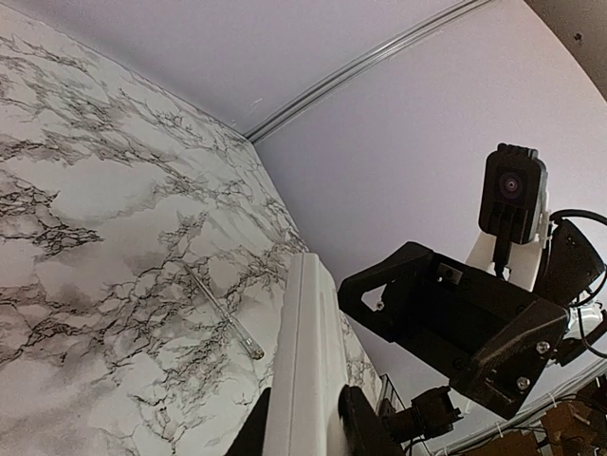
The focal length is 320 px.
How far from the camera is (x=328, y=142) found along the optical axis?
2.670ft

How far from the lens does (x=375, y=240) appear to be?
0.764 meters

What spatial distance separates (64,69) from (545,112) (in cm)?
98.8

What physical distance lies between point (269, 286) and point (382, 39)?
27.72 inches

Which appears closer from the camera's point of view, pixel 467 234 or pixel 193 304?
pixel 193 304

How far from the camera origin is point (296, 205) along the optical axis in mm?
831

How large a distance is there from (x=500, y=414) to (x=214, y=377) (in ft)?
0.782

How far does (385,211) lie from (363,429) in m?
0.723

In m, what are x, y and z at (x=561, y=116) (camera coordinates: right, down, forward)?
(0.663, -0.310, 0.620)

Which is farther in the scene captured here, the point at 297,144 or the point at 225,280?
the point at 297,144

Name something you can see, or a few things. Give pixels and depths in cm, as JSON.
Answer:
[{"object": "remote control", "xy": [307, 367], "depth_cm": 8.0}, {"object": "thin grey pen-like rod", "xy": [223, 313], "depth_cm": 34.1}]

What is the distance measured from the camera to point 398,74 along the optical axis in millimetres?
764

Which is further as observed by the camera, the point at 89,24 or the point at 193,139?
the point at 193,139

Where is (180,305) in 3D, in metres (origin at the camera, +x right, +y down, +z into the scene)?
(-0.124, 0.068, 0.286)

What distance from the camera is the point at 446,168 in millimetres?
719

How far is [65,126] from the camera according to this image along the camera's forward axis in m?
0.246

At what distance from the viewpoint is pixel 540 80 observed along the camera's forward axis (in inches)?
25.20

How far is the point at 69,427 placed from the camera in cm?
12.9
